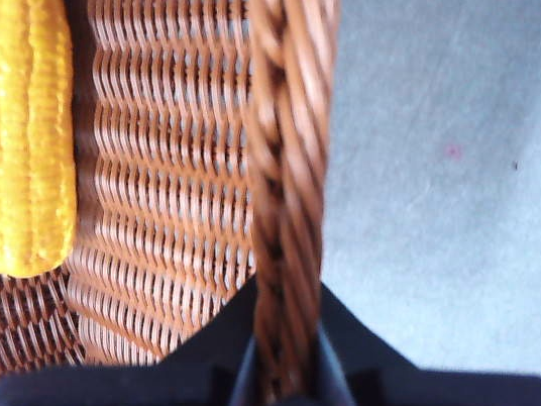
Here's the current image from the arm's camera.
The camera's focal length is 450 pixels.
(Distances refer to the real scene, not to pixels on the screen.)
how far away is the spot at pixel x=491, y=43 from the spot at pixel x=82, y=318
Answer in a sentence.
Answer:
Measured in 3D, the distance from the spot at pixel x=82, y=318 to the spot at pixel x=491, y=43 is 276mm.
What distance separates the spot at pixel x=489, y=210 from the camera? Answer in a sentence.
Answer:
The camera's distance to the spot at pixel x=489, y=210 comes out to 286mm.
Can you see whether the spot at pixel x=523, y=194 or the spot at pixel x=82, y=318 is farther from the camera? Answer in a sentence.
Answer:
Ranking the spot at pixel x=523, y=194 and the spot at pixel x=82, y=318 by depth, the farther comes out as the spot at pixel x=523, y=194.
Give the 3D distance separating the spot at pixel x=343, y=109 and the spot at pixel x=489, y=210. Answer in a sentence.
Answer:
distance from the spot at pixel x=343, y=109 to the spot at pixel x=489, y=210 is roughly 114mm
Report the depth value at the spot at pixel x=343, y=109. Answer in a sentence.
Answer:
From the viewpoint of this photo, the spot at pixel x=343, y=109 is 302mm away.
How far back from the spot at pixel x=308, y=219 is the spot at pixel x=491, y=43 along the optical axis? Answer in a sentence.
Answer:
Along the optical axis, the spot at pixel x=491, y=43 is offset behind the spot at pixel x=308, y=219 by 180mm.
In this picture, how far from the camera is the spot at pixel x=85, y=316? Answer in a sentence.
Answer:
The spot at pixel x=85, y=316 appears at a camera distance of 234mm.
